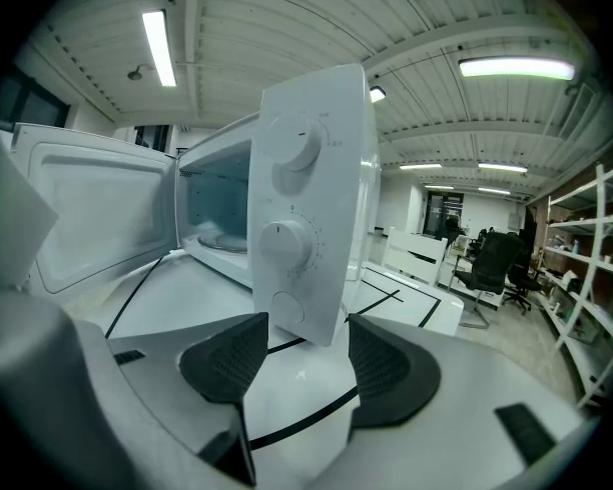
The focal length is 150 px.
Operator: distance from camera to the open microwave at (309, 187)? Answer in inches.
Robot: Looks like 3.9 in.
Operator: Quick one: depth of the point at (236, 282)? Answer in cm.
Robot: It's 24.5 cm away.
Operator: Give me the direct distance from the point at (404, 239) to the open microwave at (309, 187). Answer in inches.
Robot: Looks like 36.7 in.
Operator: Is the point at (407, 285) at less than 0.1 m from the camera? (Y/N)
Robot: N.
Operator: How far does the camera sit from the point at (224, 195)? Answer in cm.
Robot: Close to 44.0 cm.
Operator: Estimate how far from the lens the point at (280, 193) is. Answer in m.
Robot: Around 0.111 m.
